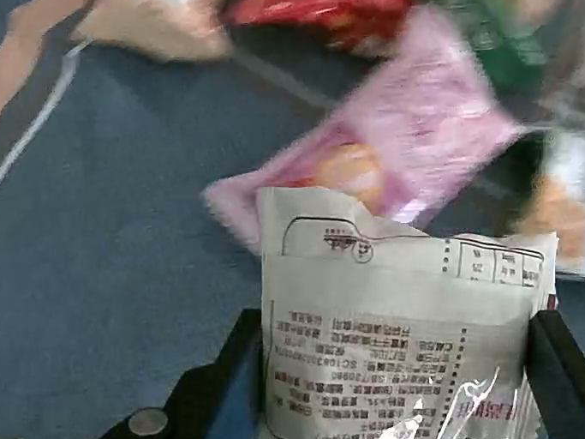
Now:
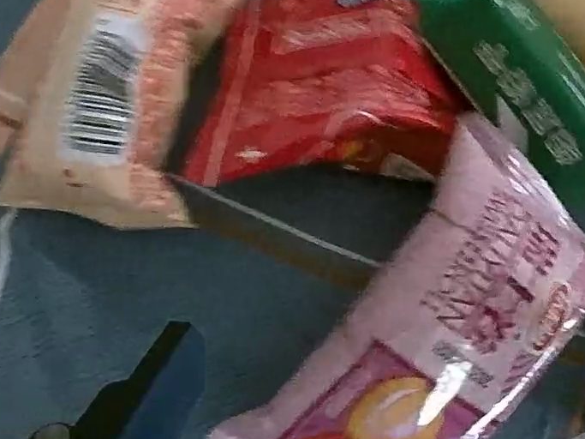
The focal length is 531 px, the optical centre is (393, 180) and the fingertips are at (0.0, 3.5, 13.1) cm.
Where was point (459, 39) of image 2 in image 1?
out of view
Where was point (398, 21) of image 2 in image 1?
out of view
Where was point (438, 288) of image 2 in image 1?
[389, 99]
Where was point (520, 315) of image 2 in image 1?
[444, 129]
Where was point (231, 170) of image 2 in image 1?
[264, 15]
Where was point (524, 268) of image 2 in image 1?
[450, 101]
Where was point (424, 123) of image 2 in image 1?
[393, 7]
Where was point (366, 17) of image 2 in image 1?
out of view
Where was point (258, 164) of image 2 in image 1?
[280, 14]
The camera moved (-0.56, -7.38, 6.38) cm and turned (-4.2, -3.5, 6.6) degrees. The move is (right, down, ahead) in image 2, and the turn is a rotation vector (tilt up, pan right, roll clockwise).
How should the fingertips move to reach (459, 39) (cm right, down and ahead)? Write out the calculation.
Match in image 1: out of view, so can't triangulate
Estimated depth ≈ 15.6 cm
Right of the camera ≈ 2.0 cm
Down from the camera ≈ -4.3 cm
From the fingertips = (right, down, depth) - fingertips = (2.0, -4.3, 15.6) - (0.0, 3.5, 13.1) = (2.0, -7.8, 2.5) cm
If I closed now, would that point be between the fingertips? no
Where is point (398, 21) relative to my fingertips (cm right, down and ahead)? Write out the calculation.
Match in image 1: out of view, so can't triangulate
Estimated depth ≈ 15.9 cm
Right of the camera = (x - centre x) * depth / focal length = (398 - 393) * 15.9 / 531 = 0.1 cm
Down from the camera = (y - centre y) * depth / focal length = (21 - 180) * 15.9 / 531 = -4.8 cm
From the fingertips = (right, down, depth) - fingertips = (0.1, -4.8, 15.9) - (0.0, 3.5, 13.1) = (0.1, -8.3, 2.8) cm
If I closed now, would that point be between the fingertips? no
